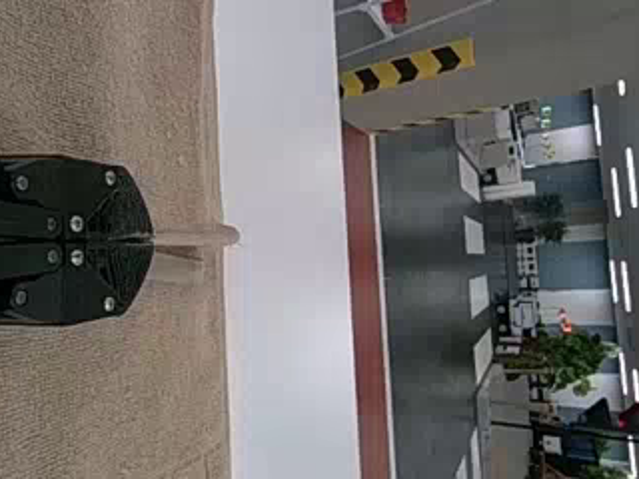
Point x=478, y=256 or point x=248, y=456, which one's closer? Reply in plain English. point x=248, y=456
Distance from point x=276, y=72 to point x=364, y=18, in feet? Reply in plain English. Close to 6.3 feet.
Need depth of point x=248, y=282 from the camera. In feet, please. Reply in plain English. About 1.1 feet.
